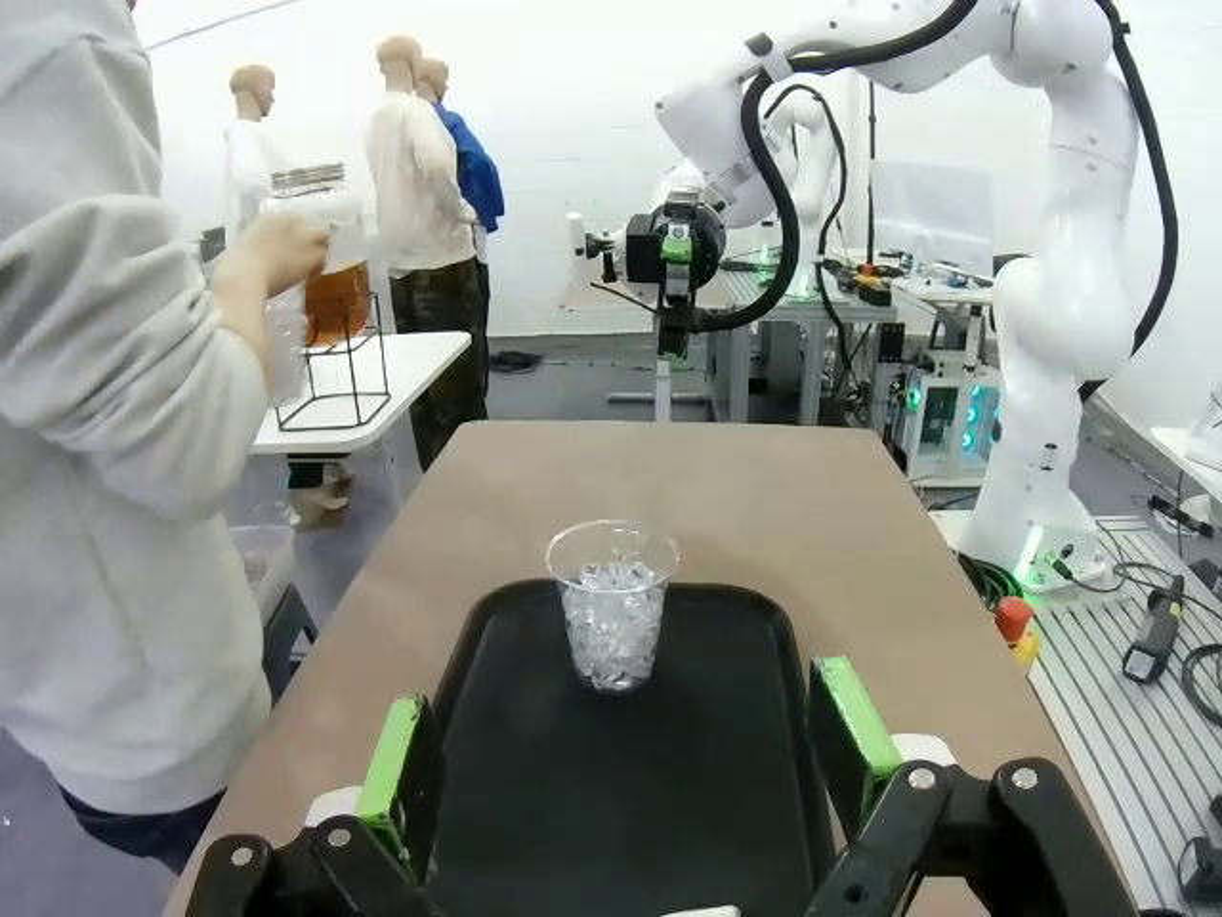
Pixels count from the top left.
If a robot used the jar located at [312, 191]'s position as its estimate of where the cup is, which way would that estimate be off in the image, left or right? left
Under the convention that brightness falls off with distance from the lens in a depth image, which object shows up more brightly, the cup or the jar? the cup
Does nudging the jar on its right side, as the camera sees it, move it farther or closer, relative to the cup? farther
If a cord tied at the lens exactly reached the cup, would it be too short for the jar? yes
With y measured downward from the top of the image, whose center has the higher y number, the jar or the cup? the cup
